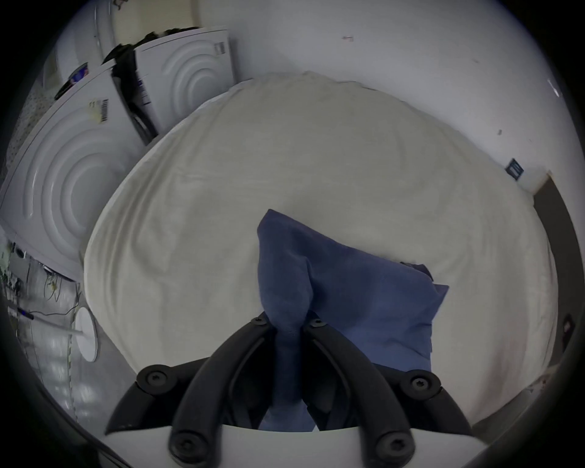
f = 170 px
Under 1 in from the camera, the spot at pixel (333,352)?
nope
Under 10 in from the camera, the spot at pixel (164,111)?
nope
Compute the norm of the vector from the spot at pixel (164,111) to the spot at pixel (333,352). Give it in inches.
41.7
